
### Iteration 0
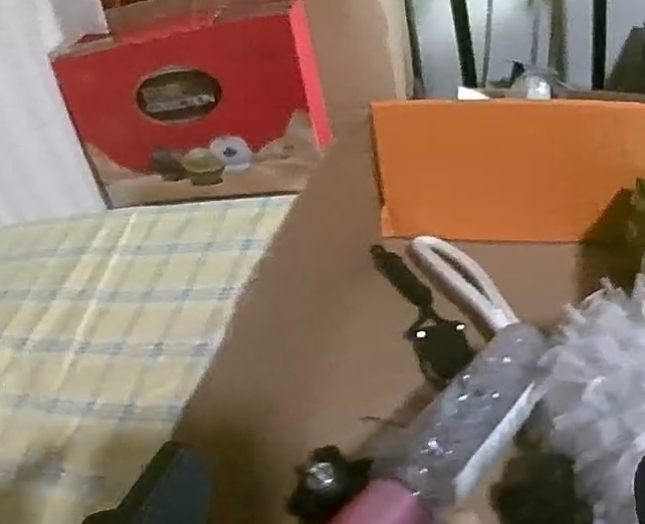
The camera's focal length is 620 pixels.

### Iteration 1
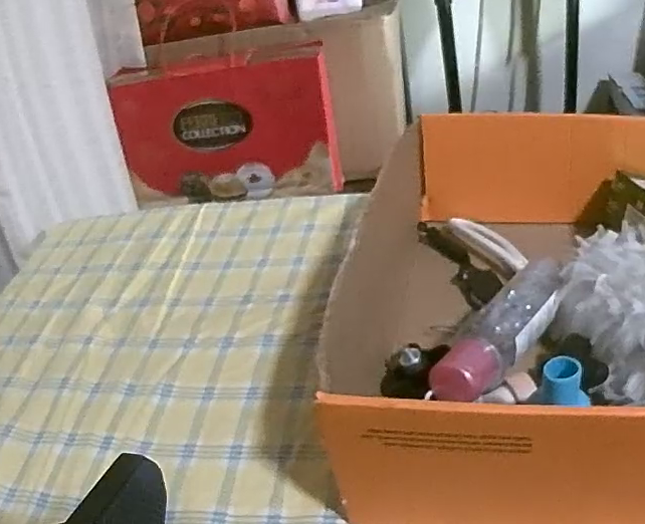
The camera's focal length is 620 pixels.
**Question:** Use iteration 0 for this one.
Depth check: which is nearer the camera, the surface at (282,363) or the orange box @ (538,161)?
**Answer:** surface at (282,363)

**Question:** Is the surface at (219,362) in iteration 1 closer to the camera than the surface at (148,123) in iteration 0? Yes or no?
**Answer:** yes

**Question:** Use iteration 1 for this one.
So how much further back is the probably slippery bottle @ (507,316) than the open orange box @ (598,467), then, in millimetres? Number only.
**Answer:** 107

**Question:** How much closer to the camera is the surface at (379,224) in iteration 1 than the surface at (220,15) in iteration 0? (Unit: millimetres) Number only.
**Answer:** 312

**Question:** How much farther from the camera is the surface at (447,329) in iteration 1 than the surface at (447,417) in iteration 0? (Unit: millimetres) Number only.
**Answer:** 157

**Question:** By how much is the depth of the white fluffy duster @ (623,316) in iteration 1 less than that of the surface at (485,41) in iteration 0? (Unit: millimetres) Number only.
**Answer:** 766

